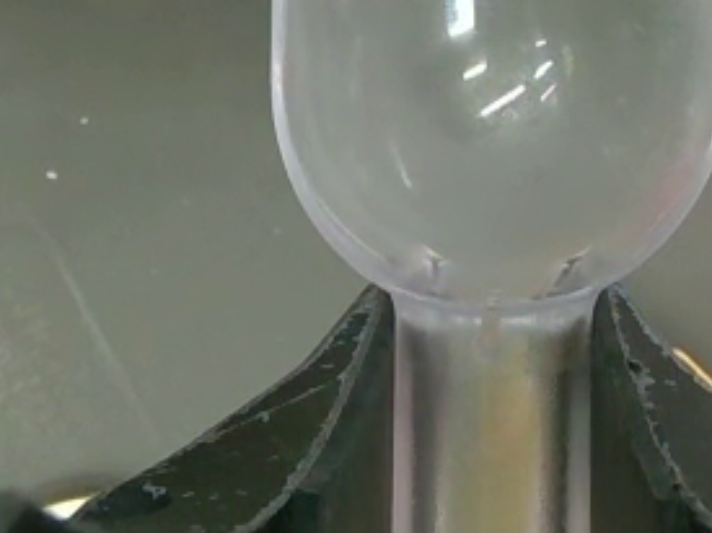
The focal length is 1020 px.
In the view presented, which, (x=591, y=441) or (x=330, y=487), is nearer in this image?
(x=330, y=487)

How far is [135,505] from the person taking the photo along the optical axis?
0.251 feet

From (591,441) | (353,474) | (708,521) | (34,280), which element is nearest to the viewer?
(708,521)

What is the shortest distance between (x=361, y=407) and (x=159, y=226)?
0.28 m

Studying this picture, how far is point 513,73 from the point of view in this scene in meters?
0.12

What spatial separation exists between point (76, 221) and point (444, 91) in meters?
0.26

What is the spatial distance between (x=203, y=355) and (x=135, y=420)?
3.1 centimetres

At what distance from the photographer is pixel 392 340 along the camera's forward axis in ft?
0.40

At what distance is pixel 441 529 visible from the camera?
124 millimetres

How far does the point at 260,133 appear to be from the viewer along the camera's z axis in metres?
0.38

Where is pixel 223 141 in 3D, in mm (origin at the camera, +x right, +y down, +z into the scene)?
(-46, -45, 372)

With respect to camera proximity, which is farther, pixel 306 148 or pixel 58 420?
pixel 58 420

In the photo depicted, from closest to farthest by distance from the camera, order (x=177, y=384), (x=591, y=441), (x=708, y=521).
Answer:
(x=708, y=521), (x=591, y=441), (x=177, y=384)

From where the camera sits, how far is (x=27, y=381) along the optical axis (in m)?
0.36

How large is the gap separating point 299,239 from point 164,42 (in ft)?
0.28

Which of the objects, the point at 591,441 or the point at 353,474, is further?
the point at 591,441

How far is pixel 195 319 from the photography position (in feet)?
1.25

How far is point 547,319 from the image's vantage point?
4.88 inches

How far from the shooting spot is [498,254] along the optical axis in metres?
0.12

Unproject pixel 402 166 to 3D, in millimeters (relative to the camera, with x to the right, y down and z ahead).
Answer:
(6, -12, 125)

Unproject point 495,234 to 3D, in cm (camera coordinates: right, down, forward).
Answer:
(1.7, -0.4, 12.5)

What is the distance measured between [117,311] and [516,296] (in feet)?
0.87
